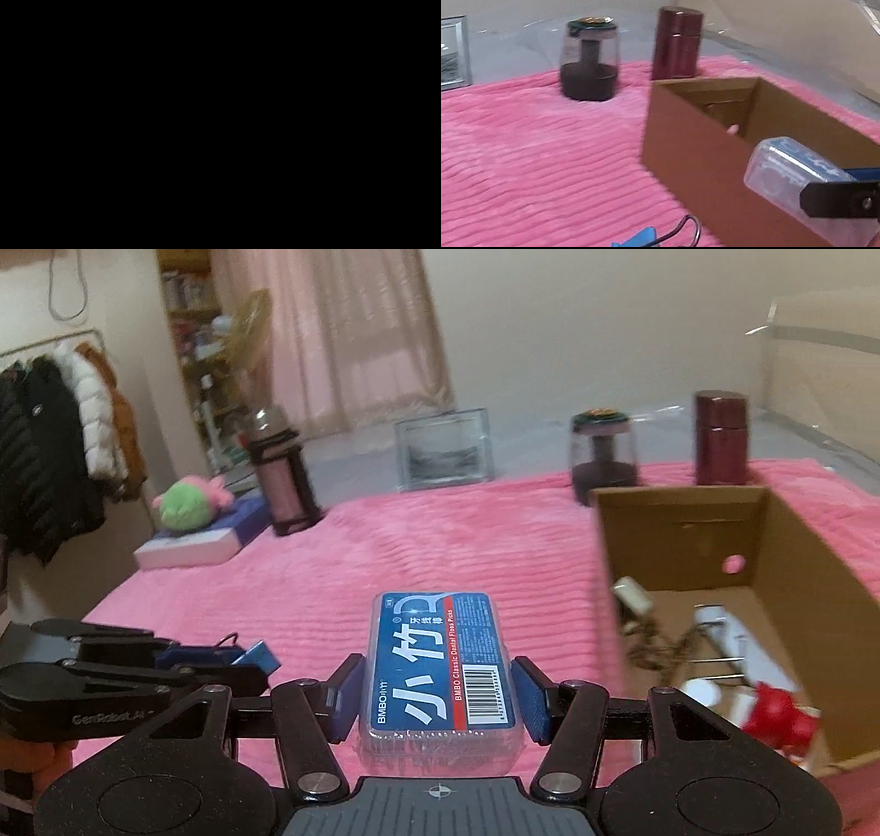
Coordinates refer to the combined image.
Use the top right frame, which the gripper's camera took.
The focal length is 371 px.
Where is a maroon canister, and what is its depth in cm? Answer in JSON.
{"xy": [678, 43], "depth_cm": 82.0}
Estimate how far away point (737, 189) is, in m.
0.370
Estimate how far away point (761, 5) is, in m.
1.300
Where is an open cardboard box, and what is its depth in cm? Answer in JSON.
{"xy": [725, 156], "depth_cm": 37.6}
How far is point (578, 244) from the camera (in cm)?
39.5
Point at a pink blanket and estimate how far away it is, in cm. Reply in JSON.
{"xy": [448, 181], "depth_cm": 45.7}
